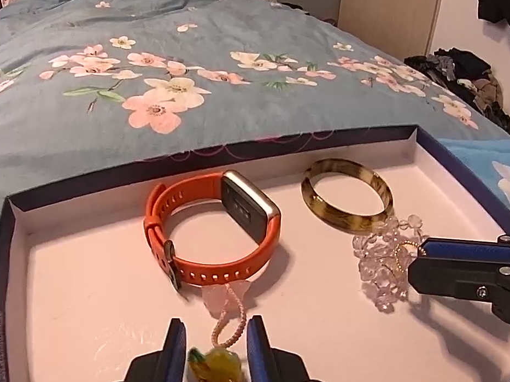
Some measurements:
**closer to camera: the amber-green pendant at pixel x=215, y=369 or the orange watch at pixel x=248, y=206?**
amber-green pendant

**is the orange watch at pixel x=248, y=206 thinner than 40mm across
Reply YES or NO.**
NO

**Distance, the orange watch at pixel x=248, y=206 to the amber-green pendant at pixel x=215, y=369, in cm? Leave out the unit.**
8.5

